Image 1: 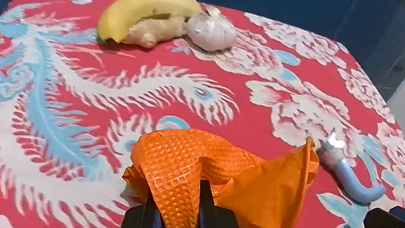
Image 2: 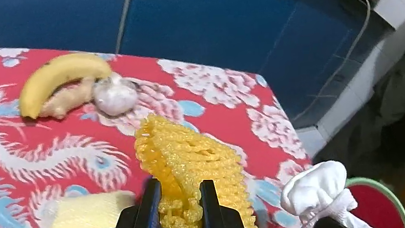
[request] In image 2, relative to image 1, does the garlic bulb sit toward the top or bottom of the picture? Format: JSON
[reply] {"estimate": "bottom"}
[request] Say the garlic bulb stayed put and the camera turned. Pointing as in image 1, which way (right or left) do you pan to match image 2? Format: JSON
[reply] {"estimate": "right"}
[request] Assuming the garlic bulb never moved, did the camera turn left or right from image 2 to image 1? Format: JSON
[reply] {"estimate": "left"}
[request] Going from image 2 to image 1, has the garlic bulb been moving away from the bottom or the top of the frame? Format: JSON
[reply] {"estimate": "the bottom"}
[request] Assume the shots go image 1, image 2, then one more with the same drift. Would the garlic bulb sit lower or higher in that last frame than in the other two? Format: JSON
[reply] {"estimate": "lower"}
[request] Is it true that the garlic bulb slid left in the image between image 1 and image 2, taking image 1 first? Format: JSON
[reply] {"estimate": "yes"}
